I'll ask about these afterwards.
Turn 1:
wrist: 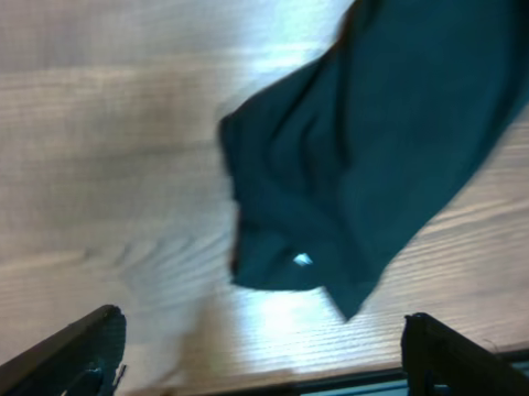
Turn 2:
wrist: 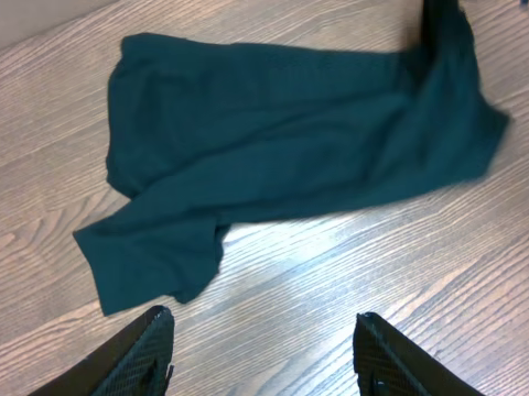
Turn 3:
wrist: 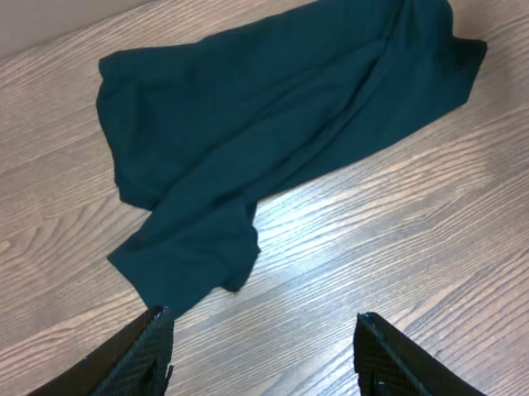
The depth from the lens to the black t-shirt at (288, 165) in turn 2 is 45.1 centimeters.
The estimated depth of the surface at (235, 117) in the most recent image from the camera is 48.0 centimeters.
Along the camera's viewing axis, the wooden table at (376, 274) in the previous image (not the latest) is 42.9 centimeters out.
